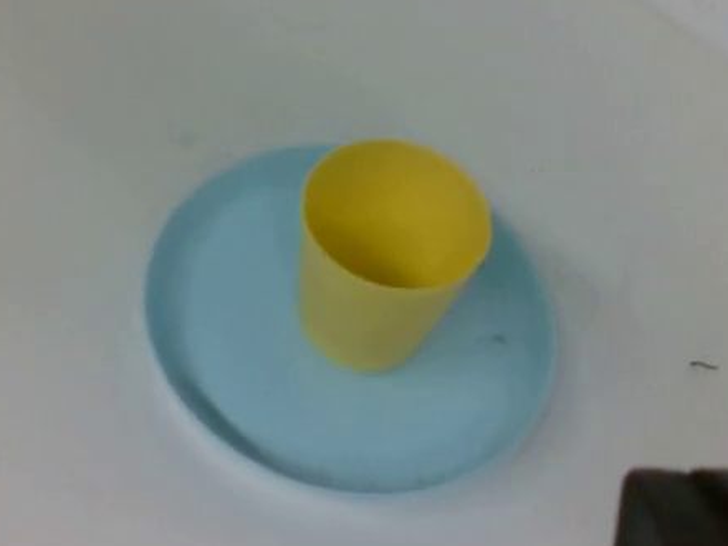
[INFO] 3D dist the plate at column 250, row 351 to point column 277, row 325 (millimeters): 19
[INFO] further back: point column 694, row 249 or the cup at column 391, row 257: point column 694, row 249
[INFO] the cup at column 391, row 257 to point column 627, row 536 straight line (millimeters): 336
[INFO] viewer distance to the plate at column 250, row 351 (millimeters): 446
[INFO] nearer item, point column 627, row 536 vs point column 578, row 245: point column 627, row 536
